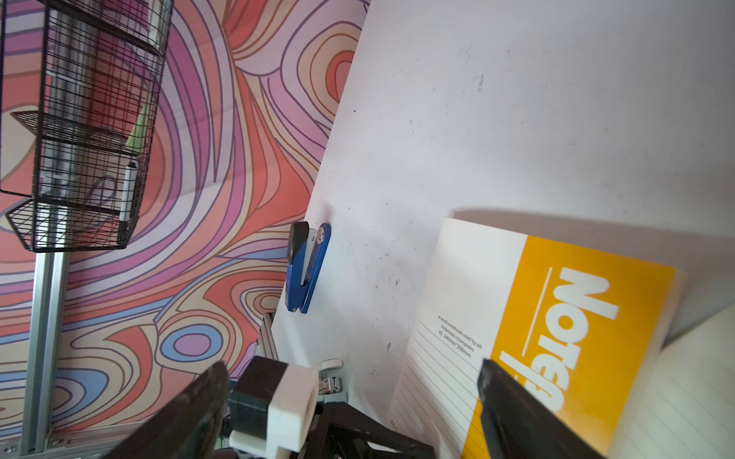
the blue stapler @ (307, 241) L/R of the fingertips	Left
the notebook @ (565, 311) left-right offset from the fingertips	Right by 5.0 inches
range to the notebook @ (565, 311)	6.3 inches
